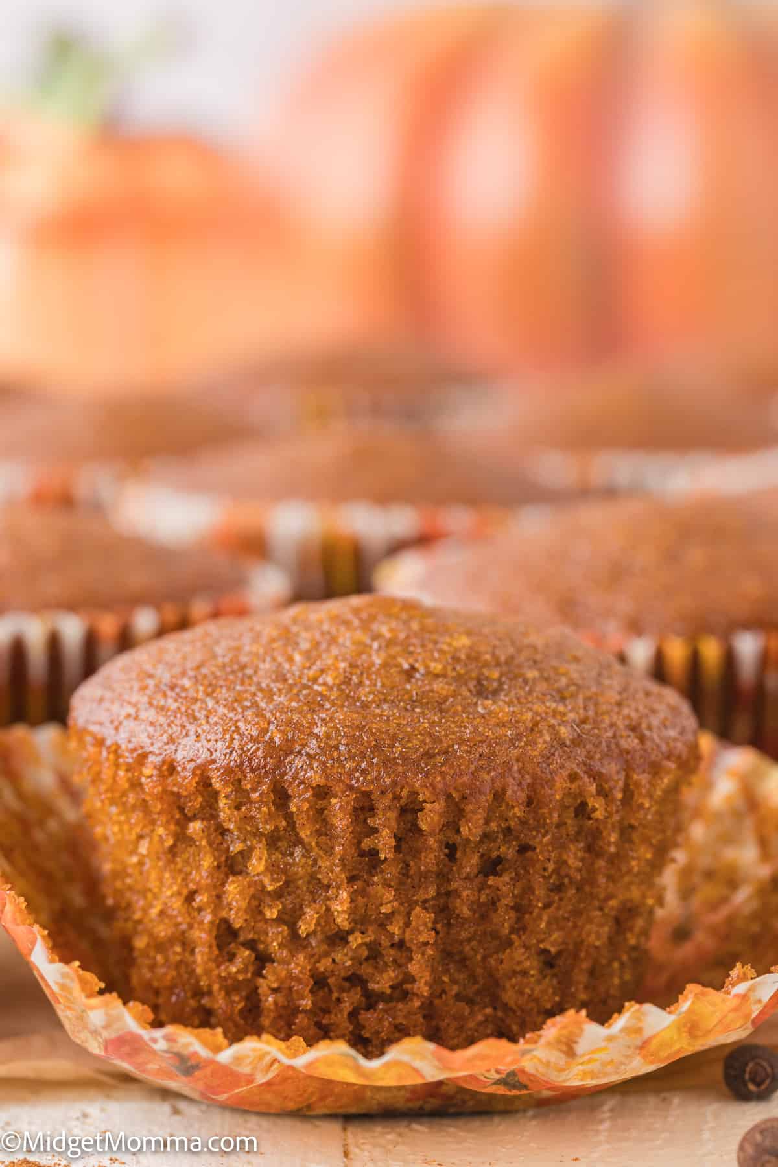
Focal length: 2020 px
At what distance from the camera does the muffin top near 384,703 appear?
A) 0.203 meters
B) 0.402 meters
A)
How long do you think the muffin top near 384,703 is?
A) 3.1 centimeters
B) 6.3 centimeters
B)
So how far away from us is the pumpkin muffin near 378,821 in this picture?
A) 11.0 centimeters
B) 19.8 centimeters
B)
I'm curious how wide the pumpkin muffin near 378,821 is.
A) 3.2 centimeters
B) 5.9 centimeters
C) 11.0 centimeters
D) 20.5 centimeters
B)
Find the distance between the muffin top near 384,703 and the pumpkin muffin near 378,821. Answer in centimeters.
1.3 centimeters.
